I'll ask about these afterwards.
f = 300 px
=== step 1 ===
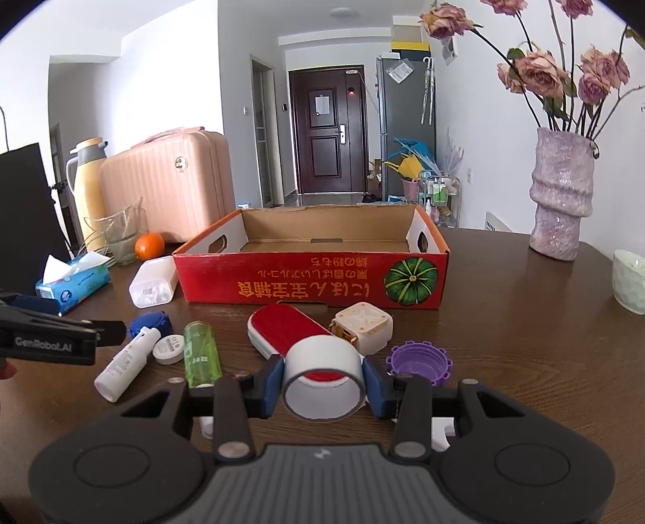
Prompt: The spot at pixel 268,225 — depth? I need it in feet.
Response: 1.8

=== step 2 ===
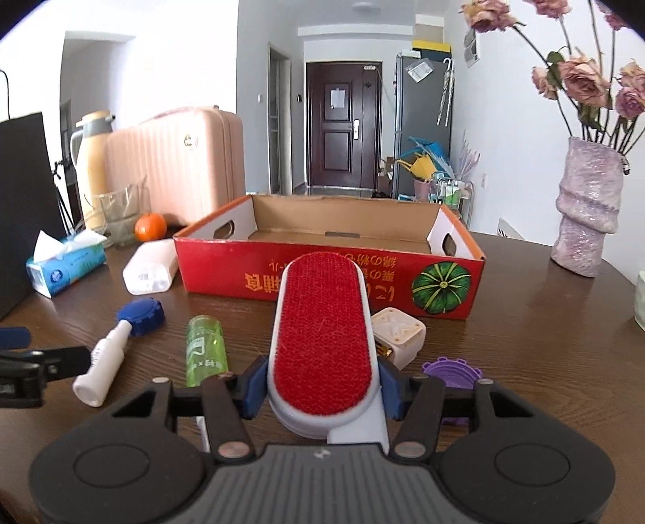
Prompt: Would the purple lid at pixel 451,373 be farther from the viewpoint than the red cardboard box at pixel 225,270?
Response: No

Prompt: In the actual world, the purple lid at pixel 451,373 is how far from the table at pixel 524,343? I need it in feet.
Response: 0.4

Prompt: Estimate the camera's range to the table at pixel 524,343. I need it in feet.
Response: 0.8

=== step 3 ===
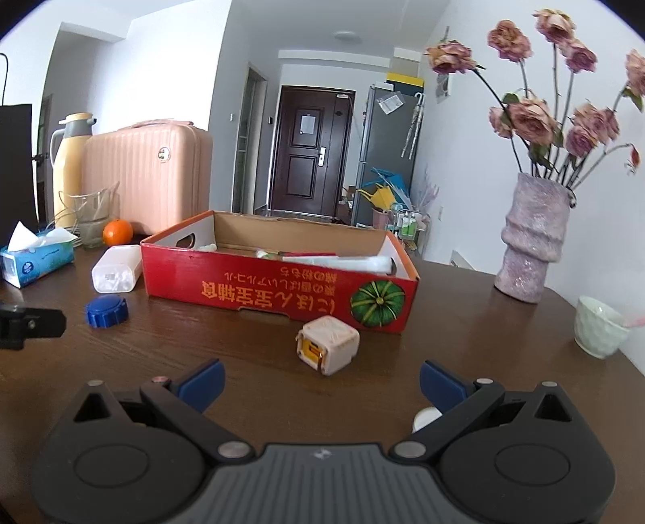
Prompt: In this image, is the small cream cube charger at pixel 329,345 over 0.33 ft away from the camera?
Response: Yes

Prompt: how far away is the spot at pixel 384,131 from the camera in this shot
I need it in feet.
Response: 8.7

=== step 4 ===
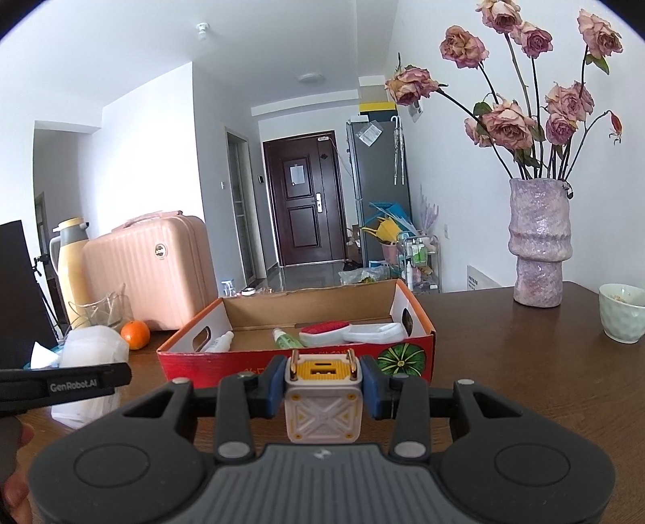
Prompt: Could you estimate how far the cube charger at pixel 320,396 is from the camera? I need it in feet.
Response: 0.4

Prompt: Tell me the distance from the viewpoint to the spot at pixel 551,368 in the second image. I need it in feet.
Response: 0.7

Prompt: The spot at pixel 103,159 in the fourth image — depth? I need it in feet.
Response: 8.3

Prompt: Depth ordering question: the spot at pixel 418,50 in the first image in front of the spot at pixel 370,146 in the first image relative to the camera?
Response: Yes

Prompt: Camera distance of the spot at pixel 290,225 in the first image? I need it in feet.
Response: 1.8

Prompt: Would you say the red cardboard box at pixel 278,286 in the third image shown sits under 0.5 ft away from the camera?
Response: No

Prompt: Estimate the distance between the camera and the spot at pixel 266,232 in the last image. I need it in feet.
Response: 14.4

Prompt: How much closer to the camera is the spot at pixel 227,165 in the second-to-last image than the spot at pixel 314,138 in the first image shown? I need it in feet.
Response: 4.0

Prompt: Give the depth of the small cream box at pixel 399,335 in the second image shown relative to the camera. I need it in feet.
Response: 0.7

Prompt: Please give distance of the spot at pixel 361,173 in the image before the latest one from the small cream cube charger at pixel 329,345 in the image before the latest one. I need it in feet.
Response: 9.6

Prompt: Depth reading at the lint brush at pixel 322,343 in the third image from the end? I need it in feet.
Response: 0.4

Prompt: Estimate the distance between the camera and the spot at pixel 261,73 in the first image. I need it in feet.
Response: 10.4

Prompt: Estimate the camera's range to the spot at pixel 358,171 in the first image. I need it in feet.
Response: 14.6

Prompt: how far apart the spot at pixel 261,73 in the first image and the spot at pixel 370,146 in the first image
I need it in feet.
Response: 6.6

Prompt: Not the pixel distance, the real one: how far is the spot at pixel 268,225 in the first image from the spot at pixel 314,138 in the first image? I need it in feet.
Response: 14.5

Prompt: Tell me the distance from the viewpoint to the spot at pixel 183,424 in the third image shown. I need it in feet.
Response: 0.2

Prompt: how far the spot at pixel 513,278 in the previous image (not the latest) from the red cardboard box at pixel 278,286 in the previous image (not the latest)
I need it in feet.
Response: 1.5

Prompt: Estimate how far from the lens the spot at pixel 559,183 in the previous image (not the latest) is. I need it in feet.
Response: 1.3

